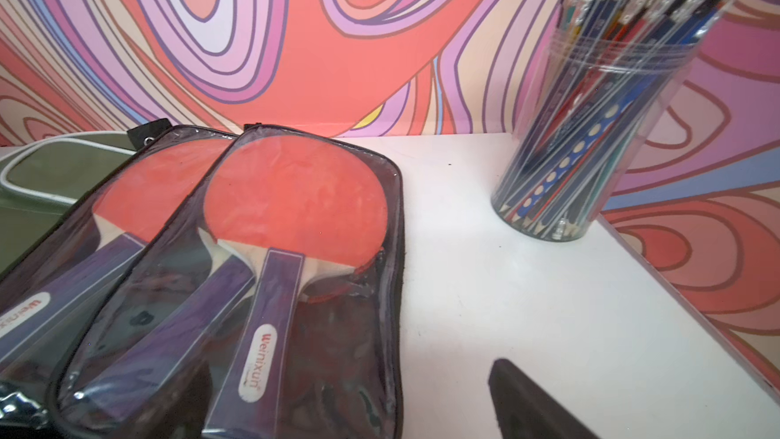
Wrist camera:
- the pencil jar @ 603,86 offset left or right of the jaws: 16.9 cm to the right
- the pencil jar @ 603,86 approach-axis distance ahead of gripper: 14.9 cm
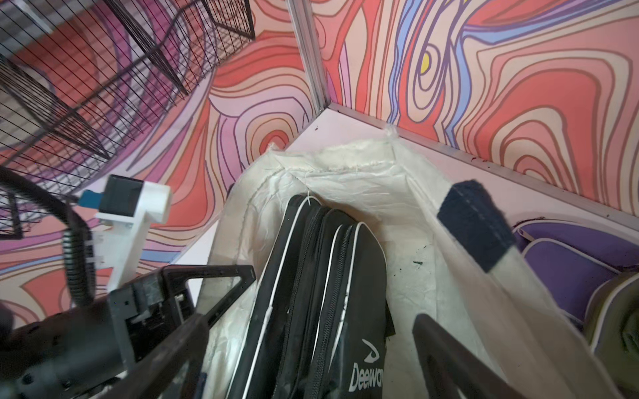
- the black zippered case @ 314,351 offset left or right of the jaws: 0.4 cm to the right
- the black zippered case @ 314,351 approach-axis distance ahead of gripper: 6.0 cm
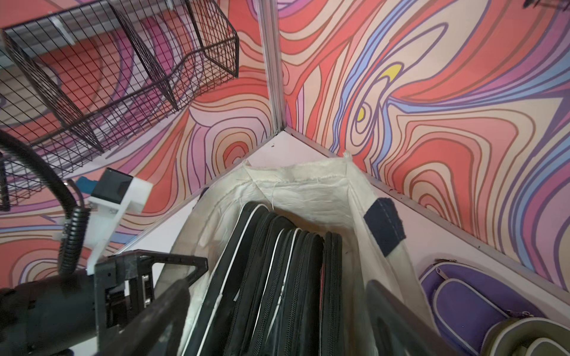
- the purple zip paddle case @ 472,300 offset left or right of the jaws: 30.7 cm to the right
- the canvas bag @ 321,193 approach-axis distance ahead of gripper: 16.8 cm
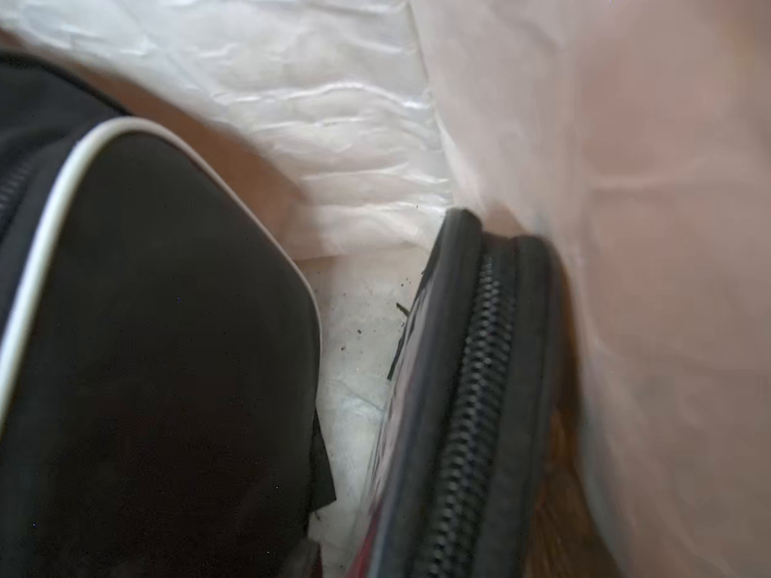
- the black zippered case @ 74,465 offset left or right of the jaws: 6.7 cm to the left
